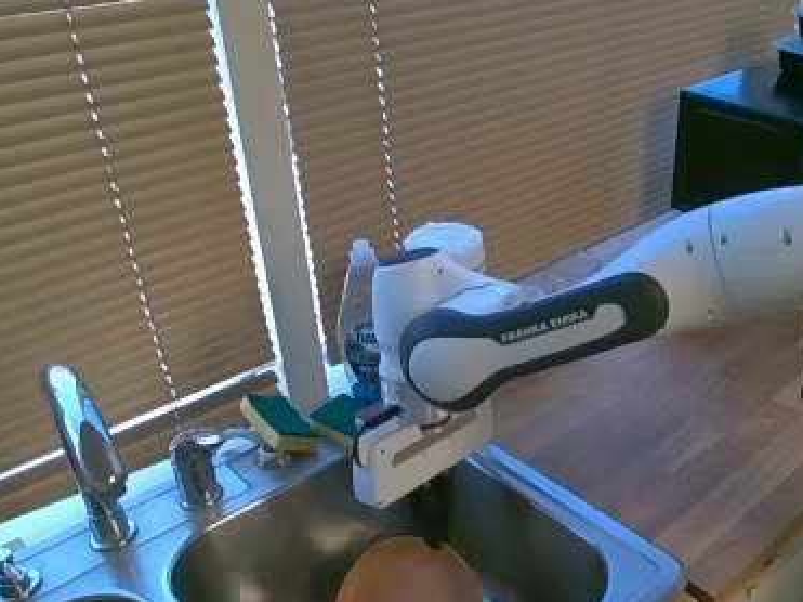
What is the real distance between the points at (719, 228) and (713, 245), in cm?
1.7
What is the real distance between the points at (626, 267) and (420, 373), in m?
0.211
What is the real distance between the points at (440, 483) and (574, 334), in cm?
32.0
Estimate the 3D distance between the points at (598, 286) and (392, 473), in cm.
32.2
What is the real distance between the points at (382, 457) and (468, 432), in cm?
14.0
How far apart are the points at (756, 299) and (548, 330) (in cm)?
18.4
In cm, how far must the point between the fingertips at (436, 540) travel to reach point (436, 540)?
1.7
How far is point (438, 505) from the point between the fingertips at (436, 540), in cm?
4.9
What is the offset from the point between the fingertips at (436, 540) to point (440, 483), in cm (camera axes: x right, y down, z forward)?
0.7, -7.1, -2.6
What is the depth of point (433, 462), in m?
0.970
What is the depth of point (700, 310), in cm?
76.8
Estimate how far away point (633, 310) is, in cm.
75.0
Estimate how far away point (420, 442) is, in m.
0.951
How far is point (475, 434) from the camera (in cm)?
102.2
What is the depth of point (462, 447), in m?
1.006
